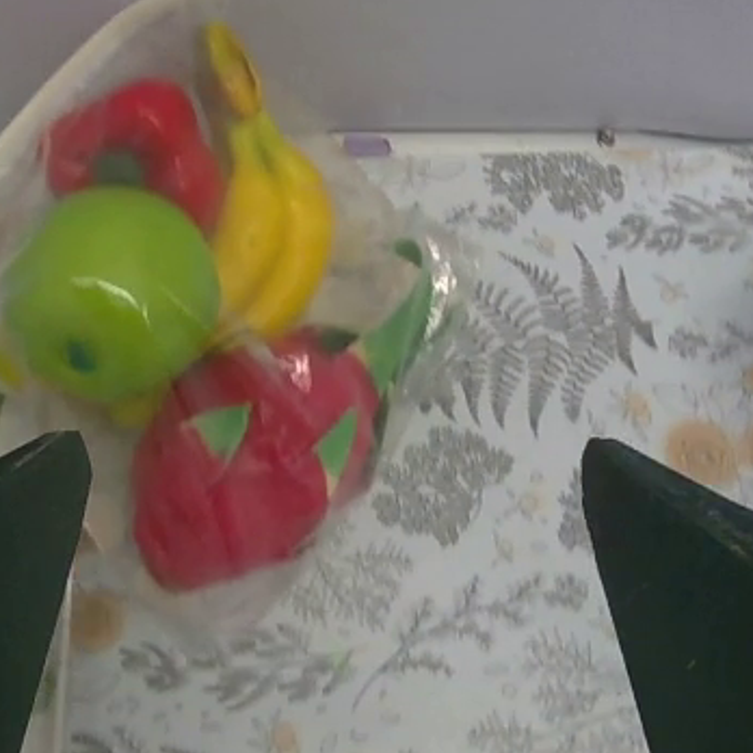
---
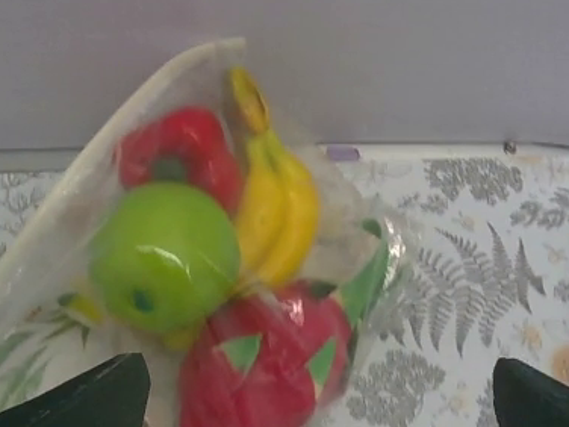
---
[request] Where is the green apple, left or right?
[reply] left
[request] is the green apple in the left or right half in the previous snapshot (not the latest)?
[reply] left
